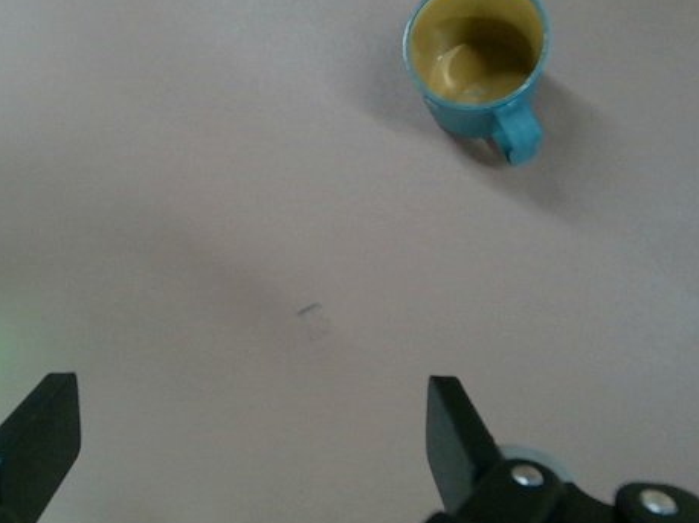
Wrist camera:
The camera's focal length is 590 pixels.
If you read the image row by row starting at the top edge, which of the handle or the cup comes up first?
the cup
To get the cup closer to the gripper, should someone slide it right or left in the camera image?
left
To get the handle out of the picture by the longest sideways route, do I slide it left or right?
left
